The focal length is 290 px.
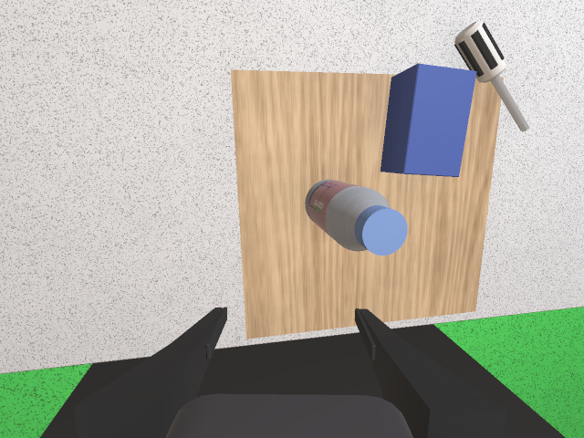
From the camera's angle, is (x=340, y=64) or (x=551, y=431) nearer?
(x=340, y=64)

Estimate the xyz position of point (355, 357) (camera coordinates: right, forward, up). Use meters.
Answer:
(0.180, 0.832, -0.391)

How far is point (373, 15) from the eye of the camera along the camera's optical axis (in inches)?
10.67

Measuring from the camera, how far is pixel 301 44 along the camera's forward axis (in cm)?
26.5

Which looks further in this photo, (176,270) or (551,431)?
(551,431)

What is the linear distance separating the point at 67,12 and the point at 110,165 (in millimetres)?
120

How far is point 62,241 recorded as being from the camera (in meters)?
0.264

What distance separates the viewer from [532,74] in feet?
1.017

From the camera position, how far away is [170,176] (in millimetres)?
269

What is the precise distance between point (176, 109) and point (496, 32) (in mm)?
322

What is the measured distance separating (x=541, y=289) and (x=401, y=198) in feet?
0.777

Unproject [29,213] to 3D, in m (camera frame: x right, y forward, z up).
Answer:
(-0.228, 0.255, 0.004)

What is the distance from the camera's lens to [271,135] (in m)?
0.276

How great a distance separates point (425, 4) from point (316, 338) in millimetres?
863

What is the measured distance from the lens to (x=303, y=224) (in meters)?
0.299

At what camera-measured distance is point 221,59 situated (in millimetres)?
256

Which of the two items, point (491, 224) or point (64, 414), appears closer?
point (491, 224)
